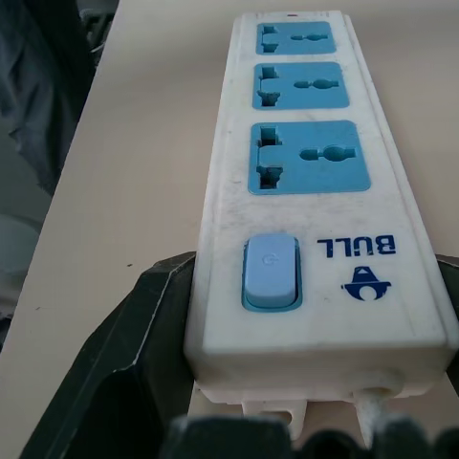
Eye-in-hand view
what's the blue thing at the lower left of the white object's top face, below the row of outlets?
a power switch
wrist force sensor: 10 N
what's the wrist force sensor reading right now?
the wrist force sensor reads 10 N.
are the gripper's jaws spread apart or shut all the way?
spread apart, around an object
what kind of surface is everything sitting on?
a plain beige tabletop
